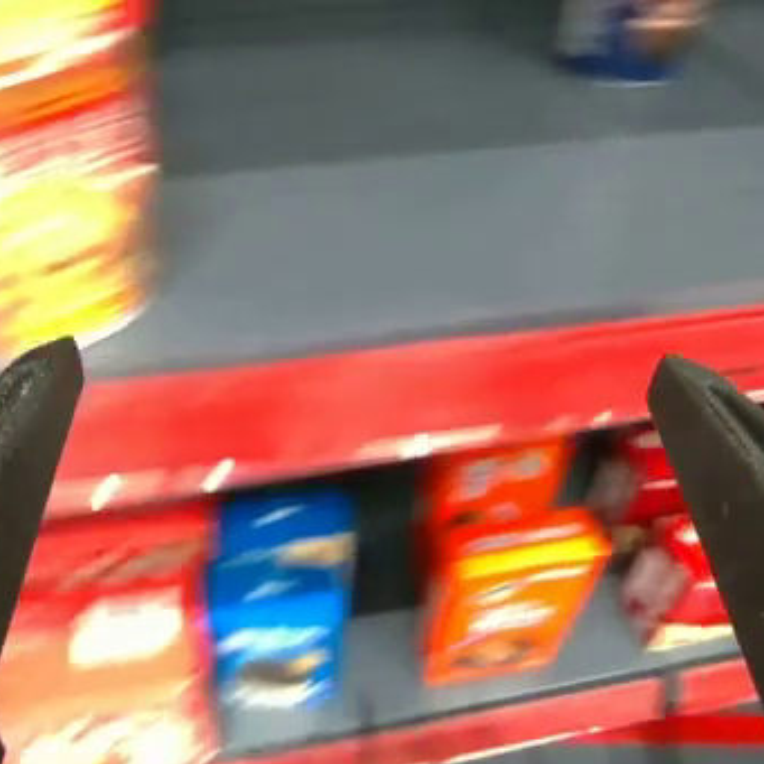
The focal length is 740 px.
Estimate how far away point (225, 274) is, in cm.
29.7
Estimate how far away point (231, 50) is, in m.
0.44
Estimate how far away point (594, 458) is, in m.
0.66
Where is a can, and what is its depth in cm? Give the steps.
Position in the image: (623, 36)
Endpoints: (558, 41), (686, 41)
Size in the image = 686 - 558 = 128 px
True size ≈ 6.8 cm
Depth = focal length · true size / size in the image = 740 · 6.8 / 128 = 39.3 cm
